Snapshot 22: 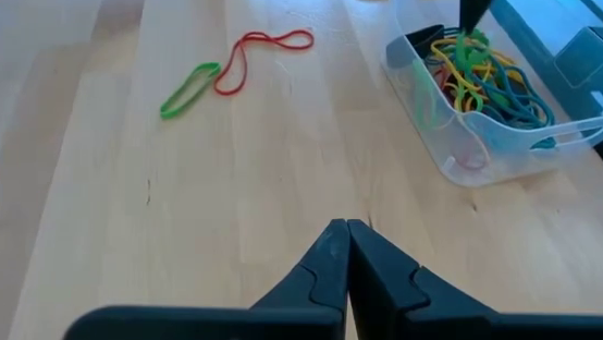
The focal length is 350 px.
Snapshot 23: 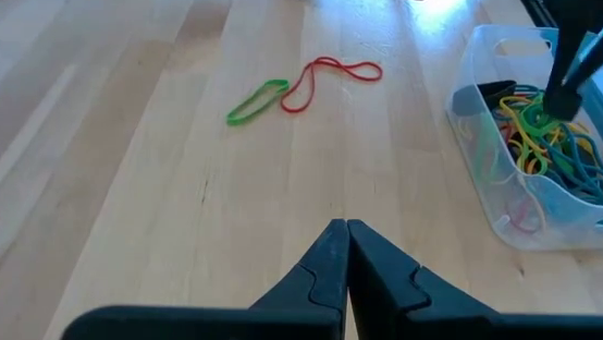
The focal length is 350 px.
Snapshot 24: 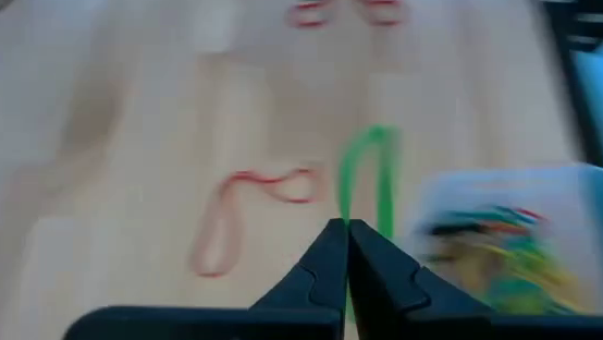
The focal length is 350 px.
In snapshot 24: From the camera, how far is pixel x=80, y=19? about 35.9 cm
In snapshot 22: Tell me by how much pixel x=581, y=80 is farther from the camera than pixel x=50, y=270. about 10.5 cm
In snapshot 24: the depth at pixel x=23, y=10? about 36.1 cm
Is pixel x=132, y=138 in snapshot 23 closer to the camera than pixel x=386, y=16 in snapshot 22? yes
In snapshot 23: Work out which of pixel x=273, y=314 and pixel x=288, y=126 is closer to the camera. pixel x=273, y=314
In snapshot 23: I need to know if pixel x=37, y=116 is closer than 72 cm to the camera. yes
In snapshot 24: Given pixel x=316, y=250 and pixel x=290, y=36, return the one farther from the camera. pixel x=290, y=36
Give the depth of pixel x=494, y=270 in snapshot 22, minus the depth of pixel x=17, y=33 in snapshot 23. -12.5 cm
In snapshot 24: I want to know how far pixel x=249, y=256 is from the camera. about 27.5 cm
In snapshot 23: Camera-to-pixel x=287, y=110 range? about 34.5 cm
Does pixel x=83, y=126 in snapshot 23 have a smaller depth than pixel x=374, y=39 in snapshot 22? yes
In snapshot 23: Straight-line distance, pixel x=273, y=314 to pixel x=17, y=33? about 47.9 cm
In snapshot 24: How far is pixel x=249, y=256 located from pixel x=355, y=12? about 26.6 cm
